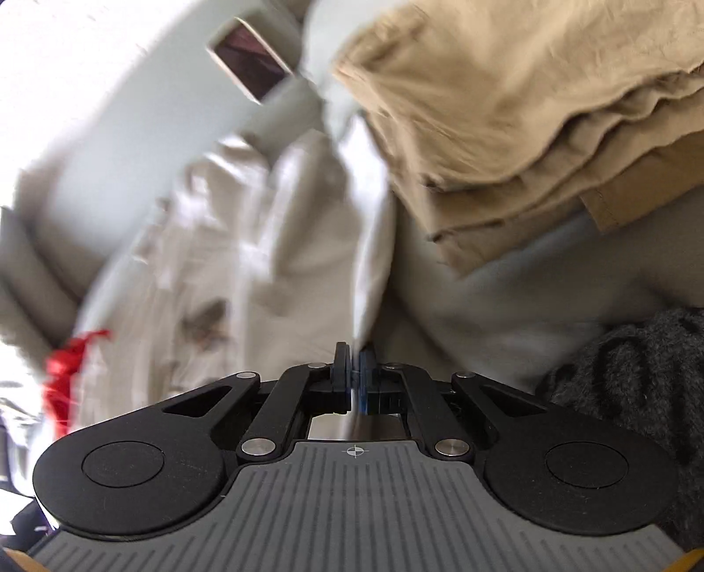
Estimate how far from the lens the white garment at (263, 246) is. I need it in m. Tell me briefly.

About 0.244 meters from the camera.

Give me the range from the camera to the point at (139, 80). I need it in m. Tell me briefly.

About 0.445 meters from the camera.

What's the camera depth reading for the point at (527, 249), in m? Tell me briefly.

0.113 meters or so.

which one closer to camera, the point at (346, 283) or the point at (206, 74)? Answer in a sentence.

The point at (346, 283) is closer to the camera.

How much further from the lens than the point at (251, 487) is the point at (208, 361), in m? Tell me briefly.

Around 0.183 meters deeper.

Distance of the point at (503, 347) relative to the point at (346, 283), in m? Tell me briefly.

About 0.113 meters, straight-line.

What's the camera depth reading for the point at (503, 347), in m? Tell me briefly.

Around 0.123 meters.

